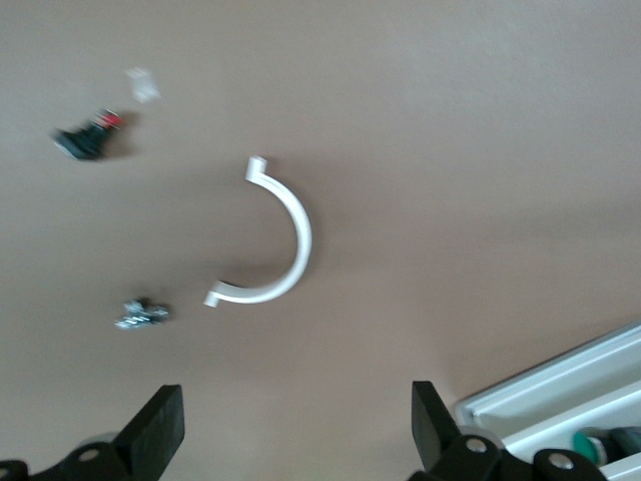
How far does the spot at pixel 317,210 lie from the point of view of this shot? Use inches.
17.9
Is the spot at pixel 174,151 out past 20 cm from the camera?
Yes.
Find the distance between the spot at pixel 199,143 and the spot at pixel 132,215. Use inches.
5.0
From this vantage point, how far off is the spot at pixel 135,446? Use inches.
4.5
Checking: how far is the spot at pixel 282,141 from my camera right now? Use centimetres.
43.2
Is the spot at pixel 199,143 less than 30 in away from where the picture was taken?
Yes.
